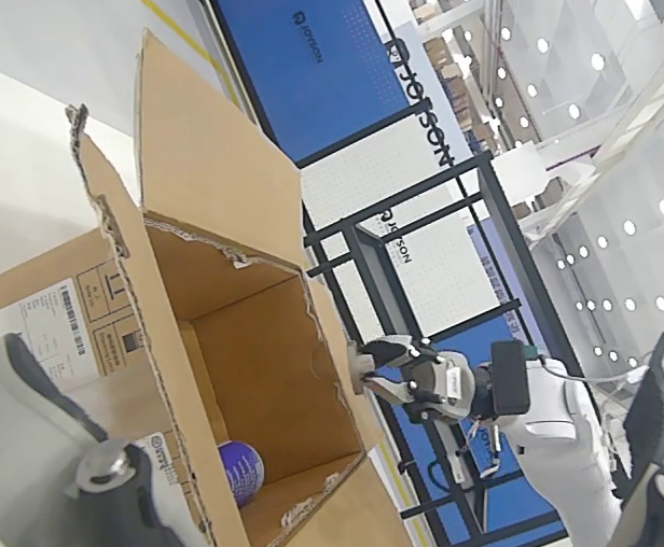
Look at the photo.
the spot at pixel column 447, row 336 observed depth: 3.247 m
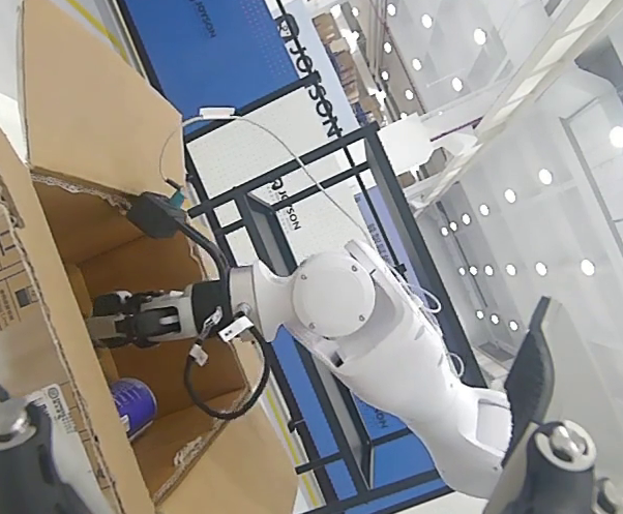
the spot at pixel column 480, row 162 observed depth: 6.241 m
